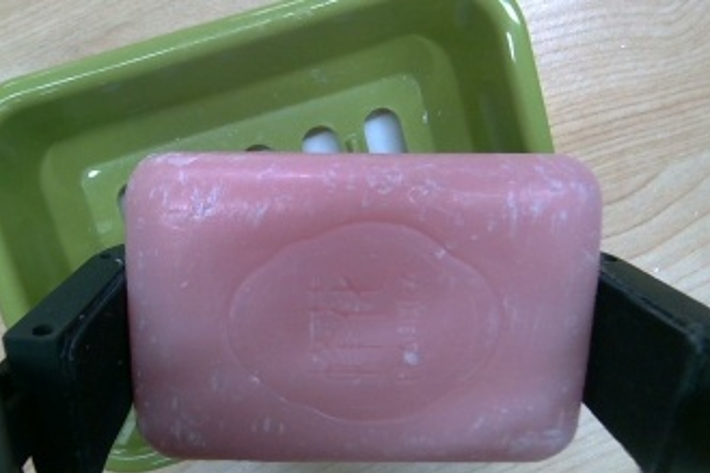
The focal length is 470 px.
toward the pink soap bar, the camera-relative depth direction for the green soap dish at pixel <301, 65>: closer
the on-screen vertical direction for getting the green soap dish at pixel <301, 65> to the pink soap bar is down
